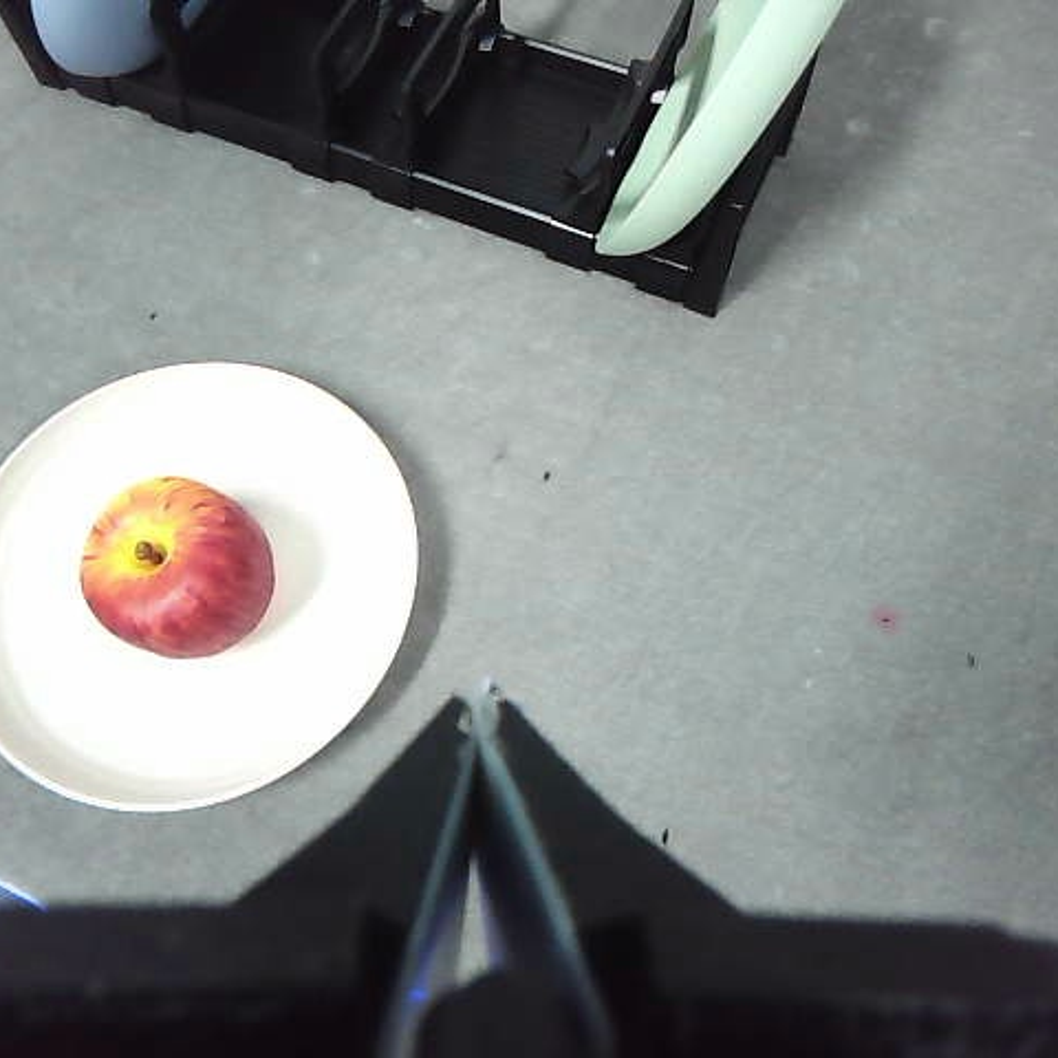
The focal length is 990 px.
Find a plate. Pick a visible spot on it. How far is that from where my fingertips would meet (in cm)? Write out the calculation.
Where the fingertips would meet: pixel (488, 717), depth ≈ 13.4 cm
Plate: pixel (115, 726), depth ≈ 41.9 cm
Forward = object depth - fingertip depth = 41.9 - 13.4 = 28.5 cm
Right of the fingertips ≈ -15.7 cm
Down from the fingertips ≈ 5.9 cm
Total distance = sqrt(forward^2 + right^2 + down^2) = sqrt(28.5^2 + (-15.7)^2 + 5.9^2) = 33.1 cm
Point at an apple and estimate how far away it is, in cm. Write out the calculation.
Position in the image: (175, 567)
Opposite edges: (93, 527), (262, 611)
Apparent size = sqrt((262 - 93)^2 + (611 - 527)^2) = 189 px
Real size ≈ 7.3 cm
Depth = focal length * real size / apparent size = 990 * 7.3 / 189 = 38.2 cm
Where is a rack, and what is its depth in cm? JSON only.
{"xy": [463, 120], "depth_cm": 53.6}
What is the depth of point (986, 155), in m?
0.516
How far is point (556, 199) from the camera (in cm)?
51.3
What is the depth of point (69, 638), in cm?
44.2
